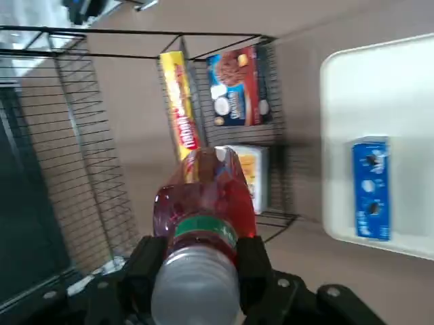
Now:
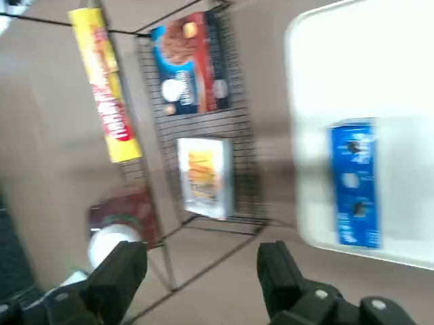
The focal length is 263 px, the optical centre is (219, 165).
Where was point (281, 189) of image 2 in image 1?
[309, 190]
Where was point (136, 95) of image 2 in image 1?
hidden
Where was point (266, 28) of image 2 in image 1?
[303, 61]
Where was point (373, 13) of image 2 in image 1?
[392, 58]
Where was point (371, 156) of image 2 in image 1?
[384, 168]
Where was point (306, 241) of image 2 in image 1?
[328, 233]
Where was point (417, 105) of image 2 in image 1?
[424, 129]
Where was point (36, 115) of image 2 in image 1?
[88, 116]
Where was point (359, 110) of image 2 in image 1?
[377, 130]
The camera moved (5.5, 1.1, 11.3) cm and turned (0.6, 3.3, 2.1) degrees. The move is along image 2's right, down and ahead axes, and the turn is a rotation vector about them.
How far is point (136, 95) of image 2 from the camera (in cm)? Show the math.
Same point in image 1: hidden, so can't triangulate
Estimated depth ≈ 63.0 cm
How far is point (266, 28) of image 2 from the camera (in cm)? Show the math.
Same point in image 1: (303, 61)
Lens distortion: small
Without the rotation = (303, 61) rotated by (-0.6, -3.3, -2.1) degrees = (283, 63)
Parallax in y = 63 − 28 = 35 px
Pixels from centre = 63 − 165 = -102 px
Depth = (focal length × move down − pixels from centre × move ahead) ÷ parallax = (263 × 1.1 − (-102) × 11.3) ÷ 35 = (289.3 − (-1152.6)) ÷ 35 = 1441.9 ÷ 35 = 41.2 cm
